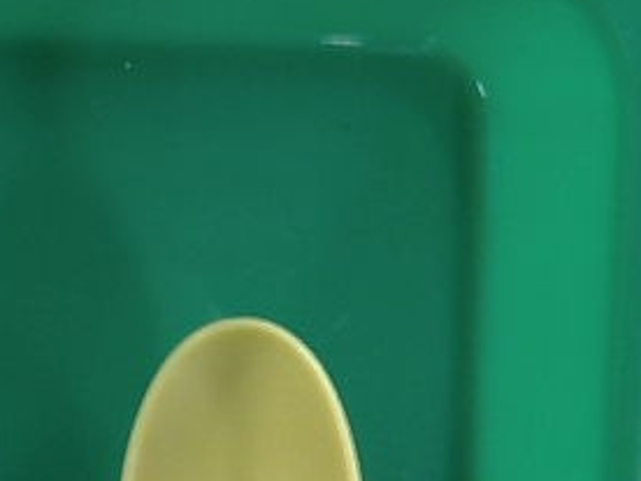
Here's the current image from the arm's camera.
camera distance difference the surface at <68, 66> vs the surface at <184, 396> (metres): 0.024
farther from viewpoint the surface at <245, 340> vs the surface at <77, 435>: surface at <77, 435>
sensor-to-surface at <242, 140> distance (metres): 0.182
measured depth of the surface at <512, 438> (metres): 0.195
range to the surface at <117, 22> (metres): 0.172
